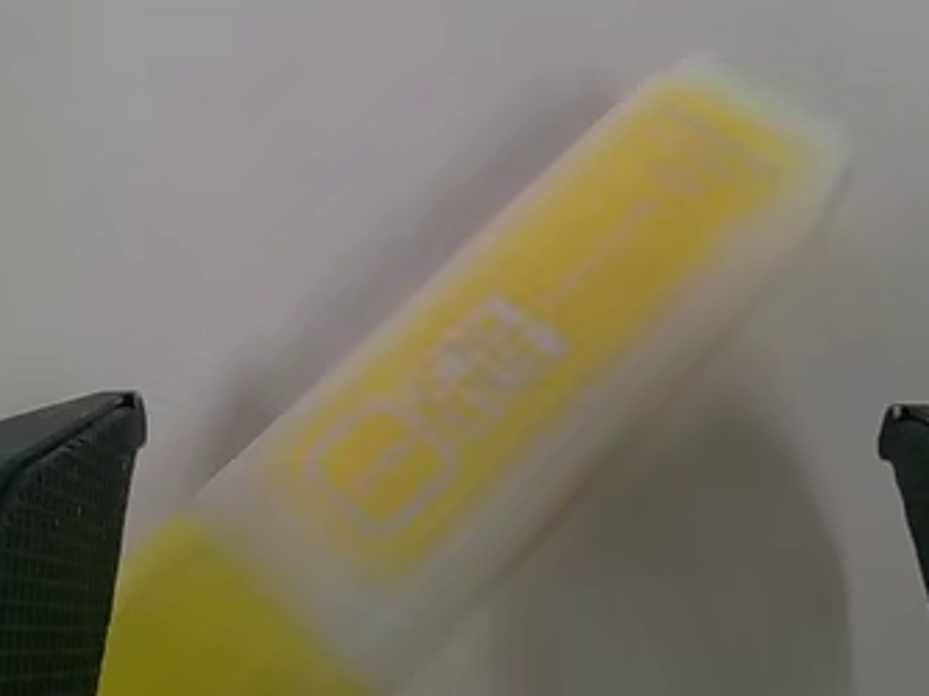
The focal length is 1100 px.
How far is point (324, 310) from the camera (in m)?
0.125
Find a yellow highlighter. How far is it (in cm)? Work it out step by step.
Location: (312, 572)
Edges: (281, 418), (472, 596)
Size in the image = √((472 − 281)² + (596 − 418)²) = 261 px
True size ≈ 2.5 cm
Depth = focal length × true size ÷ size in the image = 1100 × 2.5 ÷ 261 = 10.5 cm
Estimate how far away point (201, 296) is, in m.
0.126
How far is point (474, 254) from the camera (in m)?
0.115
